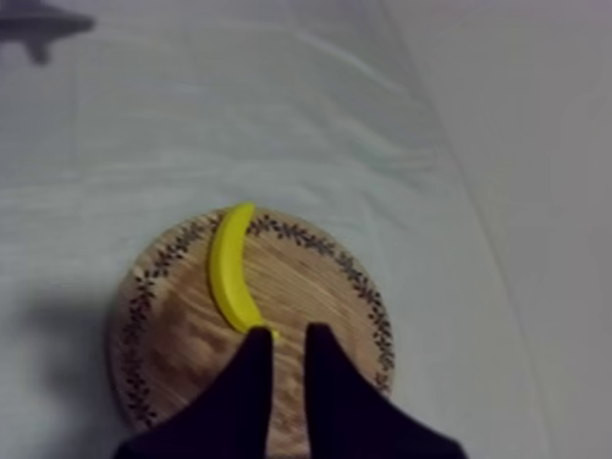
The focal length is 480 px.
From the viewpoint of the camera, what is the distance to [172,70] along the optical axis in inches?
21.94

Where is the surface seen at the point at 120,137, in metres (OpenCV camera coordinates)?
(-0.207, -0.103, 0.496)

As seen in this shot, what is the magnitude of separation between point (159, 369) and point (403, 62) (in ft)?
1.962

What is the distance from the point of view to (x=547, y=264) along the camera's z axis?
1.942 feet

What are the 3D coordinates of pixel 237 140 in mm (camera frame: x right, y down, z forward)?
(-81, -105, 556)

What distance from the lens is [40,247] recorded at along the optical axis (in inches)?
16.50

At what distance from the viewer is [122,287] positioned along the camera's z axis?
434 millimetres

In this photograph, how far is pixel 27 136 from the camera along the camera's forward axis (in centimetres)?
45.1

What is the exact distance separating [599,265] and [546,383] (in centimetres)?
18.9

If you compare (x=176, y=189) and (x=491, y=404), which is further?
(x=491, y=404)

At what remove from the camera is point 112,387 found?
0.400 metres

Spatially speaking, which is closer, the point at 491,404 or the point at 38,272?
the point at 38,272

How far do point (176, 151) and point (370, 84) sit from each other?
32.2 cm

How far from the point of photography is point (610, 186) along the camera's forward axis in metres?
0.509

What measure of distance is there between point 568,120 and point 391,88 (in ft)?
0.895

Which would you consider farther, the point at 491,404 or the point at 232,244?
the point at 491,404

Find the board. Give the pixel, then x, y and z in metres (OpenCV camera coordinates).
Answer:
[178, 355], at (-0.123, 0.122, 0.437)

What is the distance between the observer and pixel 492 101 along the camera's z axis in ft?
2.108
